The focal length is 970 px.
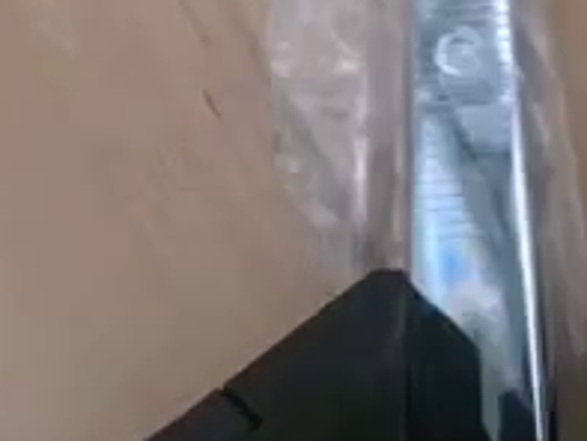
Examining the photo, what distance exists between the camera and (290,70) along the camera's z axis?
99mm

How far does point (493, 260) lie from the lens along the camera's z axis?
0.087 metres

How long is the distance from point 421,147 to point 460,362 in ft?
0.065

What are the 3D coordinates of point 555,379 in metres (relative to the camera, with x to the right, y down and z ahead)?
(0.024, 0.015, 0.088)

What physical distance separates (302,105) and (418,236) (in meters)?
0.019

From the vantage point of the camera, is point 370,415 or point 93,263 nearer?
point 370,415

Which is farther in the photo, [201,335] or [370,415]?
[201,335]

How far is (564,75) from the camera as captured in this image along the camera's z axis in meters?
0.098

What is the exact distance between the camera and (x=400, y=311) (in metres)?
0.094

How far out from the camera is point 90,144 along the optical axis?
0.106 m

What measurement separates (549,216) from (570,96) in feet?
0.043

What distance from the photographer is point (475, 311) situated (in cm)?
8.7

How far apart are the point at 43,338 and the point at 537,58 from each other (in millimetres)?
60

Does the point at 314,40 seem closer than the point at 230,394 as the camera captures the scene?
No

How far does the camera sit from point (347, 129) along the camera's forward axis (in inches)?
3.83

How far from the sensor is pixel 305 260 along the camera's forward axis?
0.098 m

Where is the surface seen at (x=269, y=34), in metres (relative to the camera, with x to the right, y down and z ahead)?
(-0.002, -0.019, 0.099)

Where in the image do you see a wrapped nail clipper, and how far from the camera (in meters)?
[472,198], 0.087 meters
